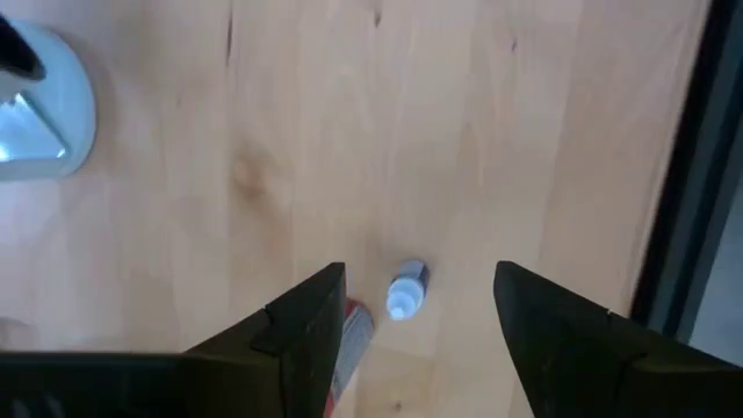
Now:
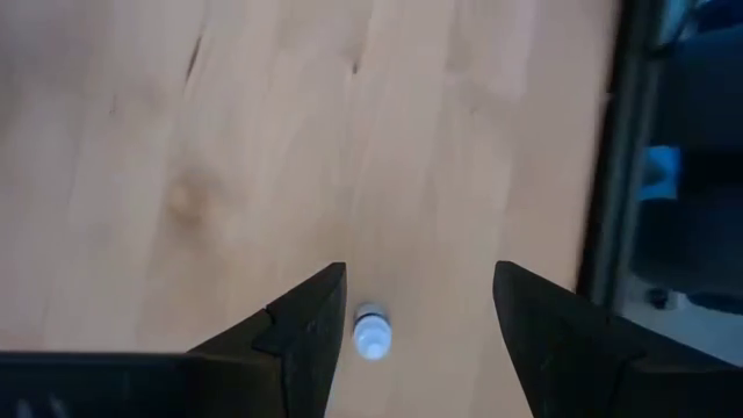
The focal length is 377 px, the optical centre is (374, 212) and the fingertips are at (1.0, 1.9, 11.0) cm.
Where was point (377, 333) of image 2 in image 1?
[402, 297]
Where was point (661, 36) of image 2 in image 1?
out of view
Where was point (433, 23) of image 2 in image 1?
out of view
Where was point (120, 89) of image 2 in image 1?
[178, 81]
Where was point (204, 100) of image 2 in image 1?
[245, 79]
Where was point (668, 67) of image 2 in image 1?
out of view
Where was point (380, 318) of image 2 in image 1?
[412, 280]
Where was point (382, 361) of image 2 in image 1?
[413, 320]
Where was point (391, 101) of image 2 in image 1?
[420, 50]
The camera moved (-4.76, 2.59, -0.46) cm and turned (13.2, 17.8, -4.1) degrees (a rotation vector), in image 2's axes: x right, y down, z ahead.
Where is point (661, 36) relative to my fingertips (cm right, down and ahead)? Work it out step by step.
Match in image 1: out of view, so can't triangulate
Estimated depth ≈ 22.4 cm
Right of the camera ≈ 17.3 cm
Down from the camera ≈ -10.6 cm
From the fingertips = (right, down, depth) − fingertips = (17.3, -10.6, 22.4) − (1.0, 1.9, 11.0) = (16.3, -12.5, 11.4) cm
Between the fingers? no
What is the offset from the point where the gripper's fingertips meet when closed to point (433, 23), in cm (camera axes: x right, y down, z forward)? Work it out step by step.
Match in image 1: out of view, so can't triangulate
Estimated depth ≈ 24.0 cm
Right of the camera = (x − centre x) × depth / focal length = (433 − 374) × 24.0 / 377 = 3.8 cm
Down from the camera = (y − centre y) × depth / focal length = (23 − 212) × 24.0 / 377 = -12.0 cm
From the fingertips = (right, down, depth) − fingertips = (3.8, -12.0, 24.0) − (1.0, 1.9, 11.0) = (2.8, -13.9, 13.0) cm
Between the fingers? no
